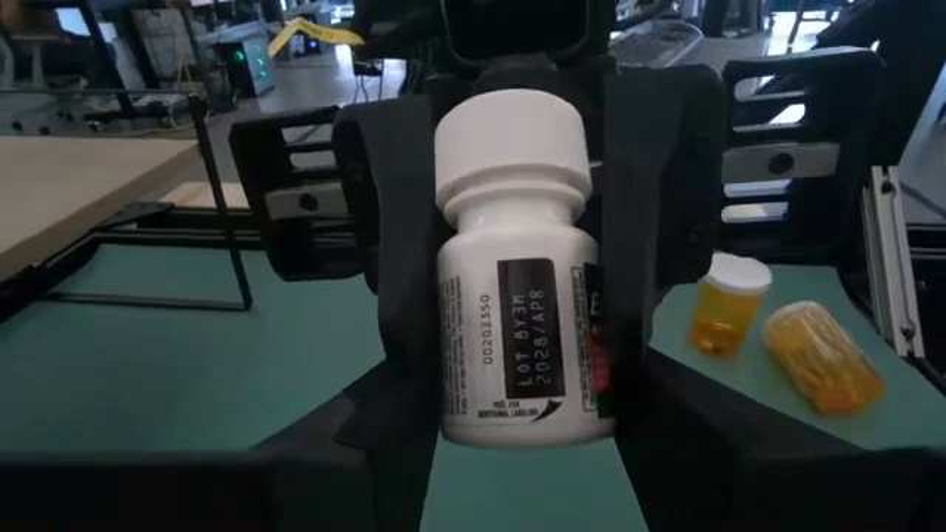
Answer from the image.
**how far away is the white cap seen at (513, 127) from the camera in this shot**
3.7 in

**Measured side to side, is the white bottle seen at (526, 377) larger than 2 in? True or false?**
False

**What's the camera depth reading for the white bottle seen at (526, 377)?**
3.3 in

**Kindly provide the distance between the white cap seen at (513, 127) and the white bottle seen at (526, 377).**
1.9 in

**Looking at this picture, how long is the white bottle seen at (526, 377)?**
2.7 in

